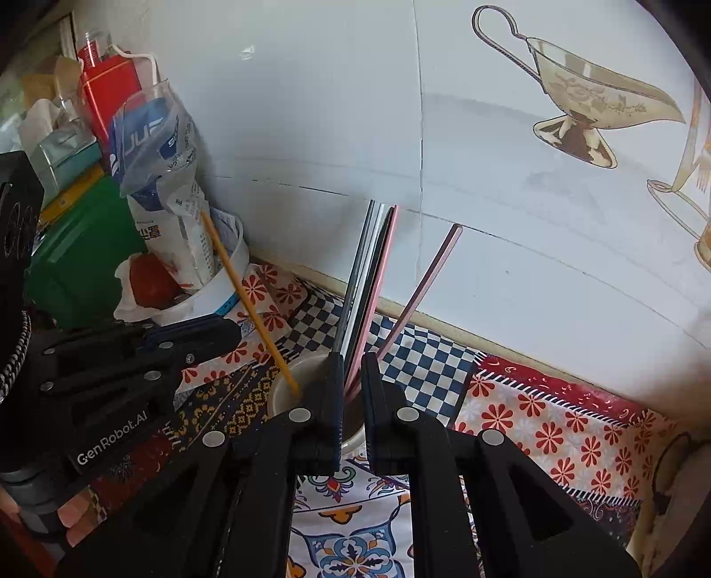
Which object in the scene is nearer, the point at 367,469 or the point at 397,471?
the point at 397,471

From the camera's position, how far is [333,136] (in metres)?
0.191

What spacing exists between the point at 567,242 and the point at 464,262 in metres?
0.090

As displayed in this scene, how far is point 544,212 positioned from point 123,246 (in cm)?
52.3

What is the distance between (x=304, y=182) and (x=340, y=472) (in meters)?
0.292

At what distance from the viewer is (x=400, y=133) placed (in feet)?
0.529

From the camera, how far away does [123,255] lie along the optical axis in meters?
0.331

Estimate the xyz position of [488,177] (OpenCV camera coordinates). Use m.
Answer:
(0.091, -0.075, 0.149)

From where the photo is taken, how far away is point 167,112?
0.189 m

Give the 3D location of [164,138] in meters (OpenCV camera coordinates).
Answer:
(-0.181, -0.152, 0.193)

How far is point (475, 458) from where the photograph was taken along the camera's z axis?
0.198ft

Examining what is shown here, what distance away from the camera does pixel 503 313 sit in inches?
8.81

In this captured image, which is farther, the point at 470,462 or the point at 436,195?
the point at 436,195

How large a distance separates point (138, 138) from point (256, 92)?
0.119 metres

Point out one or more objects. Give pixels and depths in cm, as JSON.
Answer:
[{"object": "pink chopsticks", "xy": [377, 284], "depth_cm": 18.9}]

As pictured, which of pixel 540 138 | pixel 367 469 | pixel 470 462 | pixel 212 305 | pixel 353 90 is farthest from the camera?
pixel 212 305

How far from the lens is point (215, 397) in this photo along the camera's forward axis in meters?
0.306

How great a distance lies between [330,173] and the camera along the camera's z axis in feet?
0.731
